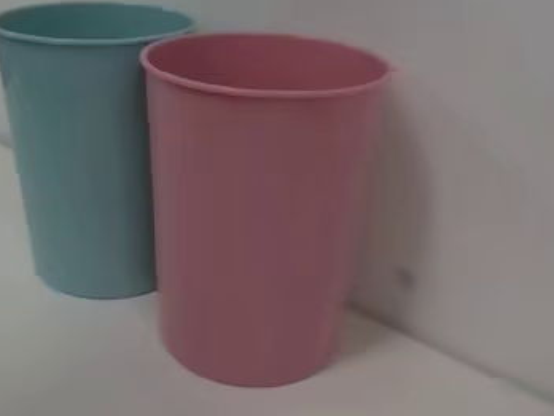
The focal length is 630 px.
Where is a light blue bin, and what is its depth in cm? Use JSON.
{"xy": [89, 147], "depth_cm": 47.5}
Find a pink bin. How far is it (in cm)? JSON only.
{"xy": [261, 211], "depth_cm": 38.6}
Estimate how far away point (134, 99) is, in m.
0.462
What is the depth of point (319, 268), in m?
0.421
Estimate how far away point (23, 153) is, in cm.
50.2
